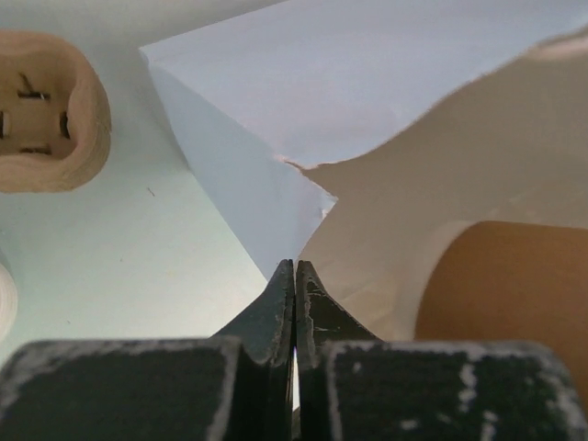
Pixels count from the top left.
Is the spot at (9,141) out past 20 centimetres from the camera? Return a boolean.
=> true
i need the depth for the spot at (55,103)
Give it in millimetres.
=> The spot at (55,103) sits about 309 millimetres away.
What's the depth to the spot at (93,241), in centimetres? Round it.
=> That's 34 centimetres.
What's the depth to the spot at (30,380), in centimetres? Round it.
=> Around 3 centimetres.
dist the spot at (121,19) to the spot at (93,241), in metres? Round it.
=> About 0.21 metres, straight-line.
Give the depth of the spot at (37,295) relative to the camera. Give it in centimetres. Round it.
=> Roughly 33 centimetres from the viewpoint.
